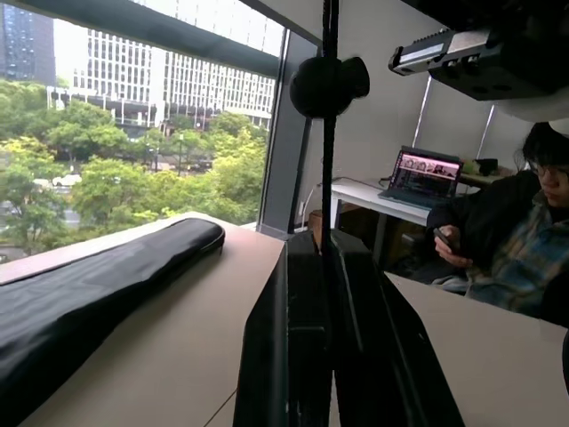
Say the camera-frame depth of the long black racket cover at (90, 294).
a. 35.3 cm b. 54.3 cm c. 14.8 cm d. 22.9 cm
a
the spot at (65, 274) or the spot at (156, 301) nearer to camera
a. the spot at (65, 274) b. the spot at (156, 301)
a
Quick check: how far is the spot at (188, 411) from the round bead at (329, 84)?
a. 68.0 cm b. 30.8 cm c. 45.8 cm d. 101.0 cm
b
